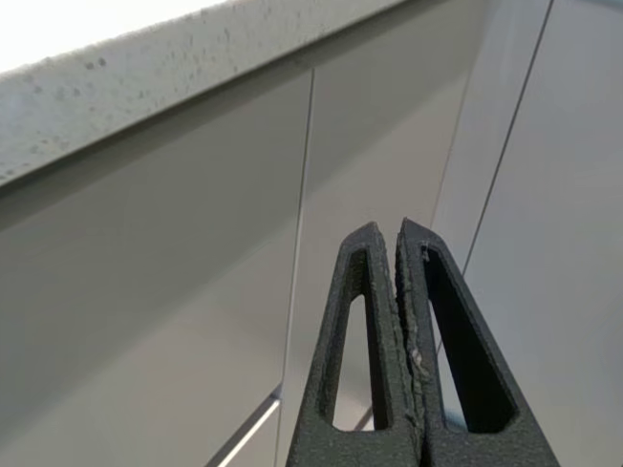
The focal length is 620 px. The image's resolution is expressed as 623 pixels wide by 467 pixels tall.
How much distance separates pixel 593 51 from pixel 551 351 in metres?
0.418

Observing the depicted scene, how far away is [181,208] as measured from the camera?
0.354 meters

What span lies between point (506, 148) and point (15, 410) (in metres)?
0.611

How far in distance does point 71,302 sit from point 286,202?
188 mm

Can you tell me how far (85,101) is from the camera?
0.240 m

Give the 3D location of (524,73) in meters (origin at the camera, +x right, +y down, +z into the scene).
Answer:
(0.234, -0.177, 0.692)

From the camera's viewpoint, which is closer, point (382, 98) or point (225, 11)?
point (225, 11)

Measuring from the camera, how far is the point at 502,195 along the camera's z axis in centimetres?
77.7

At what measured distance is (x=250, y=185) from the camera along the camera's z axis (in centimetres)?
40.6

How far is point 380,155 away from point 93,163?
0.331 m

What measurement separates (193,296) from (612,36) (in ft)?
1.648

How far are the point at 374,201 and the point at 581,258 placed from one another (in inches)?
12.75

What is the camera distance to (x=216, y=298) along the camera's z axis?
42.6 cm

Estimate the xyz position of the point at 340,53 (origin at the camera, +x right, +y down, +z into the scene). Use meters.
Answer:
(0.020, -0.124, 0.437)

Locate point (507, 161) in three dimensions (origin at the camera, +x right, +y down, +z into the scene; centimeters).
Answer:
(23.6, -8.6, 75.1)

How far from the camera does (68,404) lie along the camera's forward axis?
33.5 centimetres

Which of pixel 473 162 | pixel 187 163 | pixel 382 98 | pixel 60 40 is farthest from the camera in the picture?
pixel 473 162

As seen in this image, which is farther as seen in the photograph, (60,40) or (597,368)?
(597,368)

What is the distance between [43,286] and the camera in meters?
0.288

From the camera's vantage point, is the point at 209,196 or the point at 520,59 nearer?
the point at 209,196

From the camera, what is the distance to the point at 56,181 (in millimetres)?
272

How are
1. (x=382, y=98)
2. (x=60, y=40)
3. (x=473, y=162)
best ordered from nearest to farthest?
(x=60, y=40) < (x=382, y=98) < (x=473, y=162)

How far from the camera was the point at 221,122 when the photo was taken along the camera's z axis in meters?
0.354
